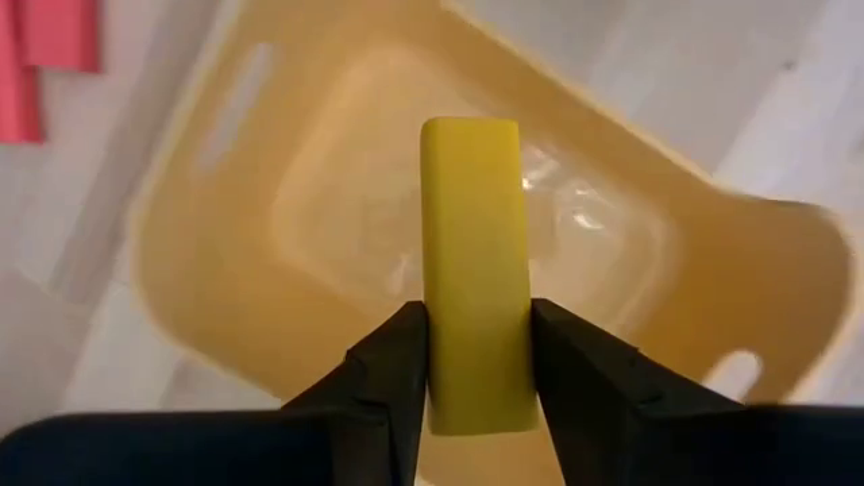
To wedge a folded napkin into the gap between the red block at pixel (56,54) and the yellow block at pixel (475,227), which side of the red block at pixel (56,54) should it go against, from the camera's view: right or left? right
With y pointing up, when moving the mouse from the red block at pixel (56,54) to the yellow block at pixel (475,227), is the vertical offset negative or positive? negative
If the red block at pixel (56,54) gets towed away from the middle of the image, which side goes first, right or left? left
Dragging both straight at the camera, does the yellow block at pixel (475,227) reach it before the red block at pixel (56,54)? yes
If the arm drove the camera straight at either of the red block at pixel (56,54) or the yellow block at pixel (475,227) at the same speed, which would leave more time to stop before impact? the red block
